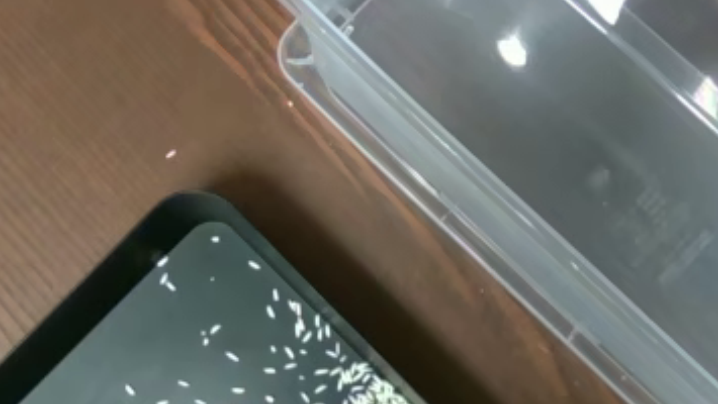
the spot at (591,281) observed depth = 25.8 centimeters
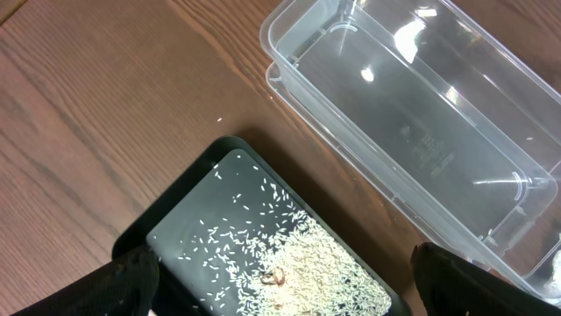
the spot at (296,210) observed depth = 32.3 centimeters
